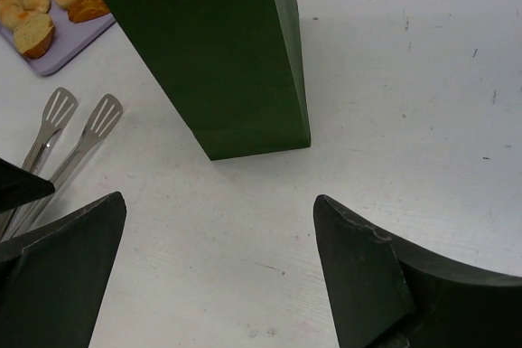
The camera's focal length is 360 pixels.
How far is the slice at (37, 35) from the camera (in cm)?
67.7
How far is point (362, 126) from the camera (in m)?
0.36
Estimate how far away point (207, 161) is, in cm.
39.9
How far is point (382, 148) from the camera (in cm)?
34.0
